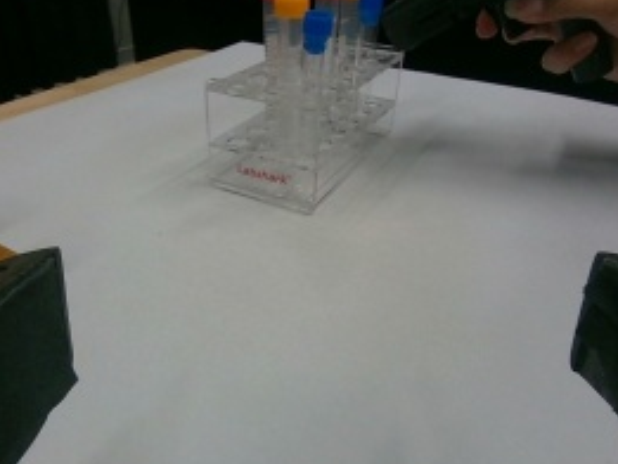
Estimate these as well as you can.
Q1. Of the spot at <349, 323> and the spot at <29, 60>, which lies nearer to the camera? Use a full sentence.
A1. Of the spot at <349, 323> and the spot at <29, 60>, the lower depth value goes to the spot at <349, 323>.

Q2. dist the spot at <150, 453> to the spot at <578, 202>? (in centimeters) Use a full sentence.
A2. The segment joining the spot at <150, 453> and the spot at <578, 202> has a length of 32.3 cm.

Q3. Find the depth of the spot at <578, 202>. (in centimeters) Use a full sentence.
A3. The spot at <578, 202> lies at roughly 36.8 cm from the camera.

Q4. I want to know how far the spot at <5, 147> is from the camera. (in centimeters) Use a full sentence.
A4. Looking through the camera, the spot at <5, 147> is about 39.5 cm away.

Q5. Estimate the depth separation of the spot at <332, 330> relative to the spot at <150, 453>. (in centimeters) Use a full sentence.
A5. The distance from the camera to the spot at <332, 330> exceeds that to the spot at <150, 453> by 6.2 cm.

